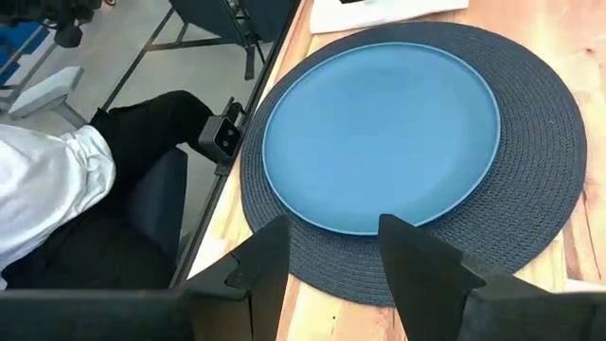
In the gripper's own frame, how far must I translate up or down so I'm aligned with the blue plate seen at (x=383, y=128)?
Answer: Down 2.4 centimeters.
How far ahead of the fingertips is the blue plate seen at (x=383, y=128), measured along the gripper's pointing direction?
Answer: About 26.7 centimeters.
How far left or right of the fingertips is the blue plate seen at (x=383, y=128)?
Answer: Right 8.4 centimeters.
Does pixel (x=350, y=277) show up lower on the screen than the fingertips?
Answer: Yes.
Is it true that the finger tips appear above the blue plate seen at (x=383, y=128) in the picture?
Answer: No.
